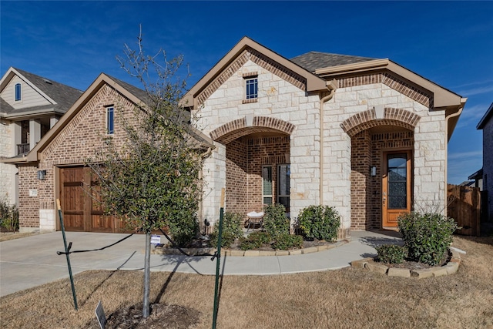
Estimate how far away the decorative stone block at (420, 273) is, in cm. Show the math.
Opposite edges: (411, 274), (432, 272)
Actual size ≈ 36.5 cm
Apparent size = sqrt((432 - 411)^2 + (274 - 272)^2) = 21 px
Focal length ≈ 340 px
Depth = focal length * actual size / apparent size = 340 * 36.5 / 21 = 591.0 cm
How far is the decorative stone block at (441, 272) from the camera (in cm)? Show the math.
Opposite edges: (432, 272), (447, 270)
Actual size ≈ 25.4 cm
Apparent size = sqrt((447 - 432)^2 + (272 - 270)^2) = 15 px
Depth = focal length * actual size / apparent size = 340 * 25.4 / 15 = 575.7 cm
